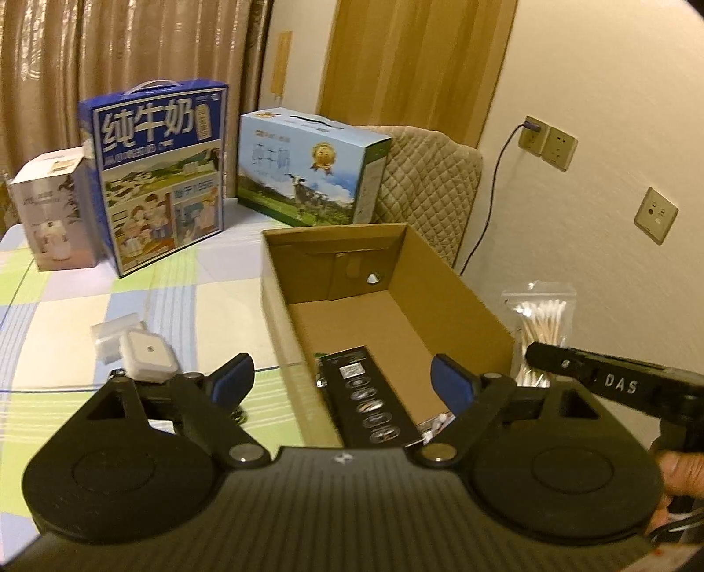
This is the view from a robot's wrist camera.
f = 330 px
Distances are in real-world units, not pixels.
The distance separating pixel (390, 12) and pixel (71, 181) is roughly 68.4cm.
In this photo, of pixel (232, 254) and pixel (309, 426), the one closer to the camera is pixel (309, 426).
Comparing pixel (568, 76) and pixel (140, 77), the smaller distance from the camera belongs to pixel (568, 76).
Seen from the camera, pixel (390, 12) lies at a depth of 52.8cm.
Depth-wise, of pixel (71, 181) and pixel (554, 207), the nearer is pixel (71, 181).
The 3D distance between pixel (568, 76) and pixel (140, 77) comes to 150.7cm.
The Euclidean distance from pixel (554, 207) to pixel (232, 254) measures 72.2cm.
